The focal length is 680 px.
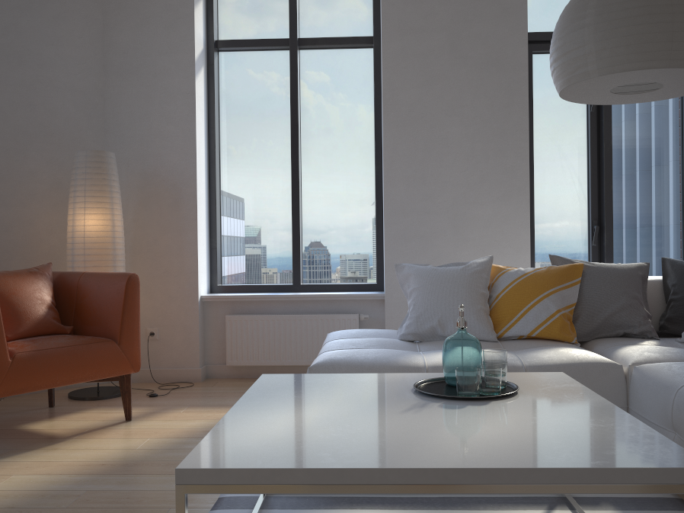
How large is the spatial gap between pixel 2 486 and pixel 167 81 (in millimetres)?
2984

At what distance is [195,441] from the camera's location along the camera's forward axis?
3212 millimetres

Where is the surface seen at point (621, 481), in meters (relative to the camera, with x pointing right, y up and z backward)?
(0.56, -0.45, -1.35)

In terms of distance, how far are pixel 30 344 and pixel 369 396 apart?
1969 mm

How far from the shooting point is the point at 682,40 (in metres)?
2.13

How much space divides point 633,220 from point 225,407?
10.7 ft

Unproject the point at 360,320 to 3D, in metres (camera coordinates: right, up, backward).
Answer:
(0.13, -0.45, -4.75)

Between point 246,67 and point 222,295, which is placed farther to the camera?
point 246,67

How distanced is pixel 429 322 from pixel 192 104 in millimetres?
2409

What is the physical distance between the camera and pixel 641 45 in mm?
2151

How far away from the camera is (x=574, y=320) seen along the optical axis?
3.45 m

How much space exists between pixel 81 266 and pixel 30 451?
137 cm

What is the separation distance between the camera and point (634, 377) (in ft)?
8.99

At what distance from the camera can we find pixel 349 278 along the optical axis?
16.9 feet

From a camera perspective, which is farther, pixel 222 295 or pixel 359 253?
pixel 359 253

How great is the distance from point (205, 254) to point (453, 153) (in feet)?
6.29

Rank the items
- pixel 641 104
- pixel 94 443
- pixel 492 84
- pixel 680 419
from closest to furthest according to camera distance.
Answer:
pixel 680 419
pixel 94 443
pixel 492 84
pixel 641 104

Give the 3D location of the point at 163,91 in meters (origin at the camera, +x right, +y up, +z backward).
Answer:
(-1.25, 1.15, -4.73)

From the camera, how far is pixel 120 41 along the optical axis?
15.6ft

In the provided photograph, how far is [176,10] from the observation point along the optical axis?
4727 millimetres

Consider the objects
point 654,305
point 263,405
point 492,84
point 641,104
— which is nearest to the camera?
point 263,405

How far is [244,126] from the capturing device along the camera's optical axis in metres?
5.18
